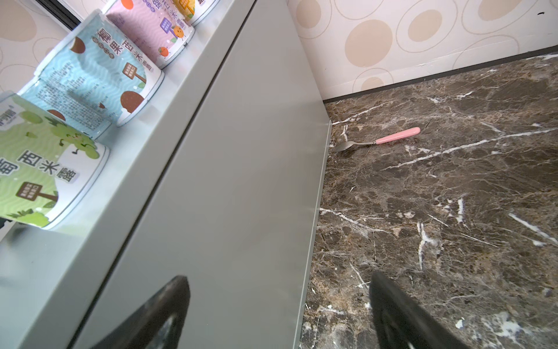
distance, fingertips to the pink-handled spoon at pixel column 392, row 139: 43 centimetres.
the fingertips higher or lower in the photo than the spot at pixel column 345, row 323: Higher.
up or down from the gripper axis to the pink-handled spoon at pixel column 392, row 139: Down.
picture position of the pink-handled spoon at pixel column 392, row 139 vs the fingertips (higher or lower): Higher.
